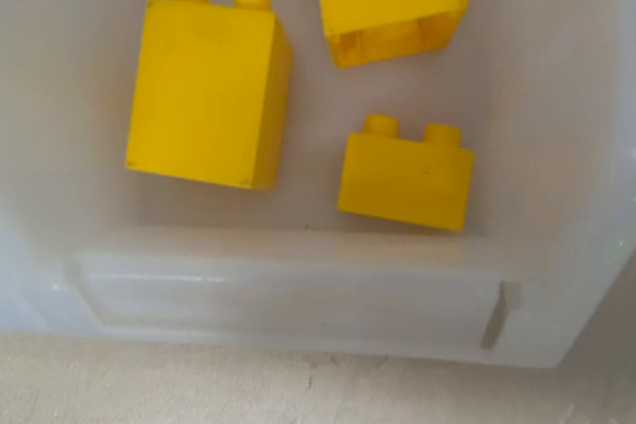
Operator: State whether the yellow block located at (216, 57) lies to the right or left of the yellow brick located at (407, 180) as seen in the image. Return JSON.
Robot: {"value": "left"}
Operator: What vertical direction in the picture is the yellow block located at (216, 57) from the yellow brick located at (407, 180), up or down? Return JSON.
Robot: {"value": "up"}
